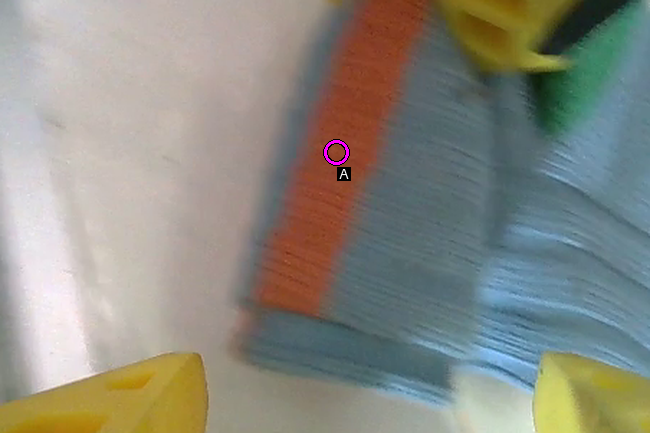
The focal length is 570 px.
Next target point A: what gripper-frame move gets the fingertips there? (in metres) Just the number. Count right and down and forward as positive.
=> [-0.01, -0.04, +0.02]
